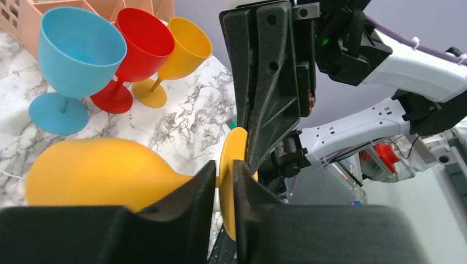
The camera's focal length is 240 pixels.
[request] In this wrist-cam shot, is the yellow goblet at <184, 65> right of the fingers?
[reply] No
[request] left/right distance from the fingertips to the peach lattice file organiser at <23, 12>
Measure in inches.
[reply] 11.4in left
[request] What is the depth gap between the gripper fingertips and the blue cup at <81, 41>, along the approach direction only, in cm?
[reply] 20.4cm
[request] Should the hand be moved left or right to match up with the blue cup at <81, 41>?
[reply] Left
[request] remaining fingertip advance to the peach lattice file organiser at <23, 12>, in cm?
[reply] 26.8cm
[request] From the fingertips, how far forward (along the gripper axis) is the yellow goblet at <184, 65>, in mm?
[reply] 267mm
